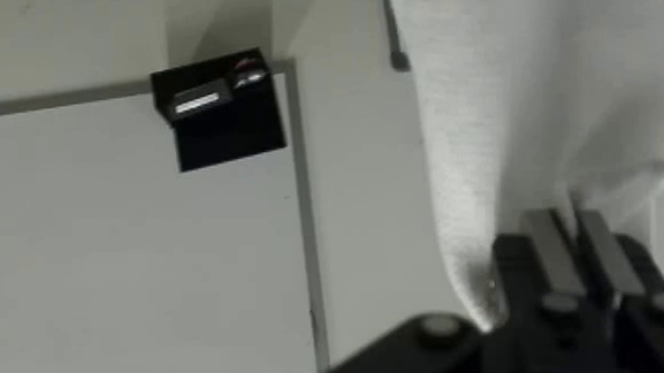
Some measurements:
[INFO] depth of pixel column 69, row 177: 1.71 metres
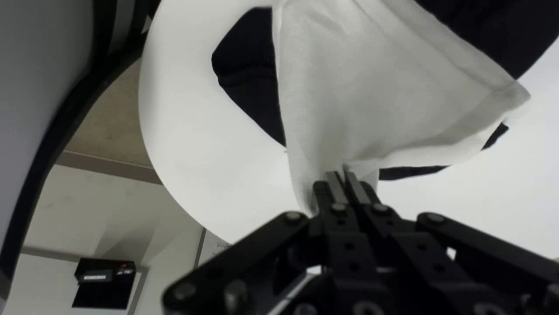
[INFO] depth of pixel column 112, row 196: 1.68 metres
